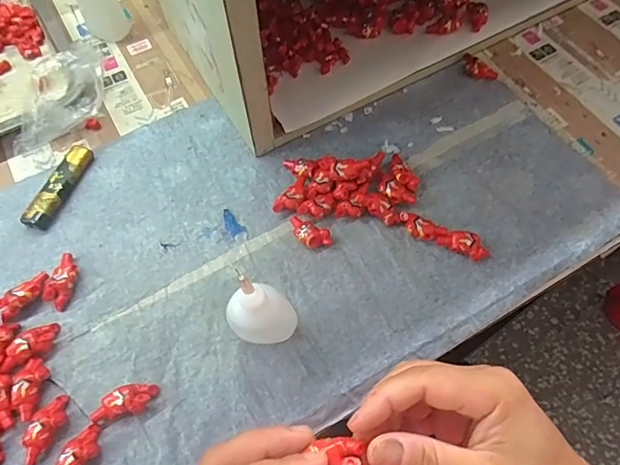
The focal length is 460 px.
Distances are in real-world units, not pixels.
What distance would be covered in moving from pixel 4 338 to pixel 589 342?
43.22 inches

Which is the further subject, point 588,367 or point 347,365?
point 588,367

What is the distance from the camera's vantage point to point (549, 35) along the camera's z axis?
18.46 inches

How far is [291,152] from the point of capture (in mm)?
406

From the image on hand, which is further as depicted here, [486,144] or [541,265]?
[486,144]

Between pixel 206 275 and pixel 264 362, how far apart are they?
81 millimetres

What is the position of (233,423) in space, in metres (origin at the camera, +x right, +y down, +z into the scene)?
(-0.051, 0.127, 0.305)

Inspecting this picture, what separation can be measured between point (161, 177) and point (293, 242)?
0.13 meters

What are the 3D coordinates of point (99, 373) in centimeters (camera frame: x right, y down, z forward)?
(-14.7, 9.9, 32.1)

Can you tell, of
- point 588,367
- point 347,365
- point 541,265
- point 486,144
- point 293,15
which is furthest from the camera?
point 588,367

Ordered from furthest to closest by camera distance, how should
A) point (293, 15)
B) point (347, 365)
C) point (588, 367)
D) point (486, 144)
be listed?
point (588, 367)
point (293, 15)
point (486, 144)
point (347, 365)

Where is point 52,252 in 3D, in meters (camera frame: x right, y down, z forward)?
(-0.204, 0.016, 0.363)

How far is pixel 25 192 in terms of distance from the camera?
39.1cm

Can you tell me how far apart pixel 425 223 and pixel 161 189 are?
220 millimetres

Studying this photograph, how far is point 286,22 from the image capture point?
44.6 cm

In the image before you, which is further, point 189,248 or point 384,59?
point 384,59

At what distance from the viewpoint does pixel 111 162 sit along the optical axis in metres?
0.40

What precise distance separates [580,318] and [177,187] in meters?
1.00

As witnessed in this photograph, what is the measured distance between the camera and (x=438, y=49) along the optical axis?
446 millimetres

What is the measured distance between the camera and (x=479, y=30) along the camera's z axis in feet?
1.47

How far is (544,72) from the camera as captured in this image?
44.5cm

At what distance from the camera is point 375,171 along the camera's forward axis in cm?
37.9

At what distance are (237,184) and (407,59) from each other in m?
0.21
